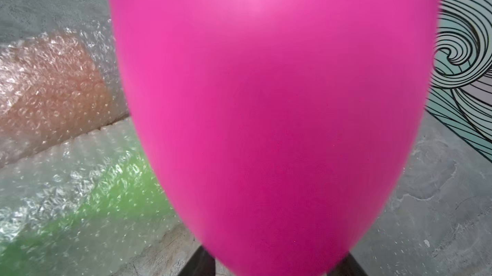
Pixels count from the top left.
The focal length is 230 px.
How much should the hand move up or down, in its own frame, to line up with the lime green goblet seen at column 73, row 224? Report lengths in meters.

down by 0.032 meters

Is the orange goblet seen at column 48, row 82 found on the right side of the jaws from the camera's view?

no

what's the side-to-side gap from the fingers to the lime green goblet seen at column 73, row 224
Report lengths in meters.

left by 0.125 meters

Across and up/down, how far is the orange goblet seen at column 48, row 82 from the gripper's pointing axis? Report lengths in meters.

left by 0.188 meters, up by 0.031 meters

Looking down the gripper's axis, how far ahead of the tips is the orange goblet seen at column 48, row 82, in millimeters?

128 millimeters

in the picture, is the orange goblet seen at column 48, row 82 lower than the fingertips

no

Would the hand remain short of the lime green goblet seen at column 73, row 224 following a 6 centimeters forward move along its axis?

no

